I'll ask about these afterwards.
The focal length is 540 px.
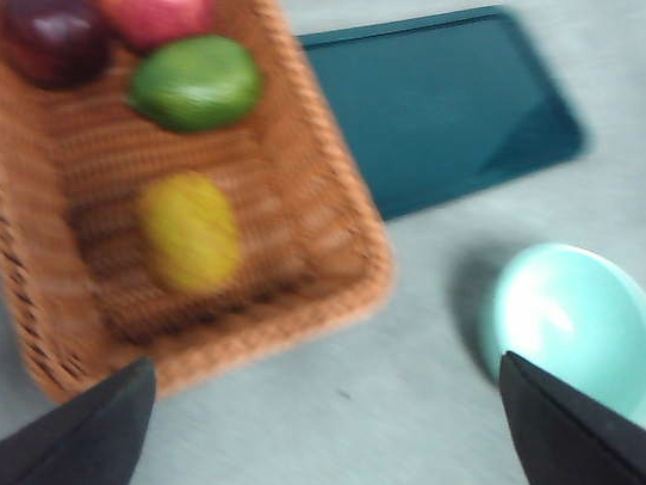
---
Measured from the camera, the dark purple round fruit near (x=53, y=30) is 307 mm away.
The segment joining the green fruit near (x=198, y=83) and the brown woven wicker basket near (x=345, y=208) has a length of 116 mm.
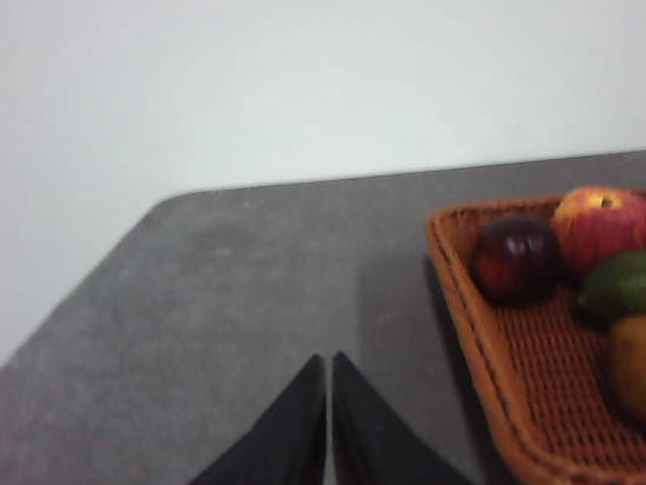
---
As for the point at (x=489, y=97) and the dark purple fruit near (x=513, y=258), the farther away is the point at (x=489, y=97).
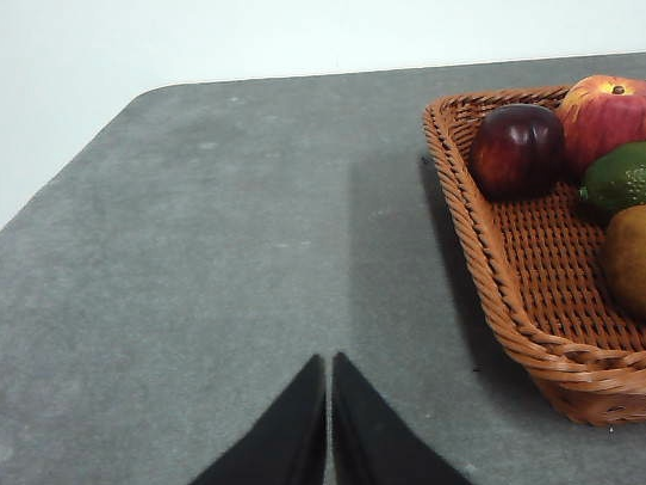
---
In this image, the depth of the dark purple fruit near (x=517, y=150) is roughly 350 mm.
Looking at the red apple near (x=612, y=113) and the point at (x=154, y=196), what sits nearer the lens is the red apple near (x=612, y=113).
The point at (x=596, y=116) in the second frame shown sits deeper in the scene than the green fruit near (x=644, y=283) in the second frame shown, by 386 mm.
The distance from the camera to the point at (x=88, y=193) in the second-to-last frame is 757 mm.
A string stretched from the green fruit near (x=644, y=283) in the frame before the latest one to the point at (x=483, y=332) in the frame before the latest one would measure 116 mm.
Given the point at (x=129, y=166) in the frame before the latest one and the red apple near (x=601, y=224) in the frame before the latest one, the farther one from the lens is the point at (x=129, y=166) in the frame before the latest one.
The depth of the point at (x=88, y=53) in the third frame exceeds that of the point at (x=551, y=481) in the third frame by 477 mm.
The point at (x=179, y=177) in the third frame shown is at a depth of 483 mm.
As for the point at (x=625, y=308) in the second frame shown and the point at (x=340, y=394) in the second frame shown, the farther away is the point at (x=625, y=308) in the second frame shown.
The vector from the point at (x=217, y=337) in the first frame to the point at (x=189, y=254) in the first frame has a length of 47 mm.
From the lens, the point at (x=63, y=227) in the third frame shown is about 423 mm away.
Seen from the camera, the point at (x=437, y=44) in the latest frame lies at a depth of 688 mm.
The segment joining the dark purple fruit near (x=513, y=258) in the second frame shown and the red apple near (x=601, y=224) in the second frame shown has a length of 63 mm.
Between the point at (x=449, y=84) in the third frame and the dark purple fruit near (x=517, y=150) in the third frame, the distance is 320 mm.
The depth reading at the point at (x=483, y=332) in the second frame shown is 290 mm.
